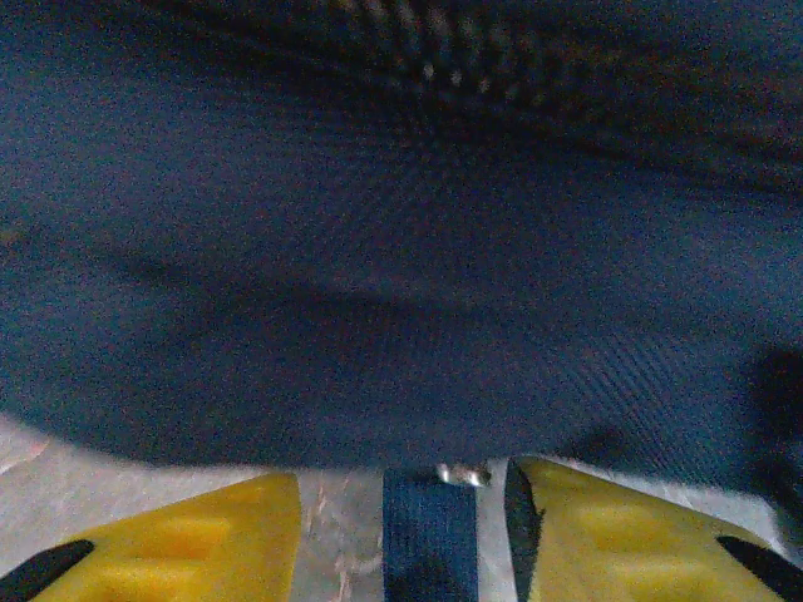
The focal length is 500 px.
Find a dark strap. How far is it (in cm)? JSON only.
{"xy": [428, 514], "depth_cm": 12.4}
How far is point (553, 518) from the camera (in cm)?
6.8
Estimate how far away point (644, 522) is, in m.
0.069
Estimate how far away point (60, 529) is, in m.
0.123
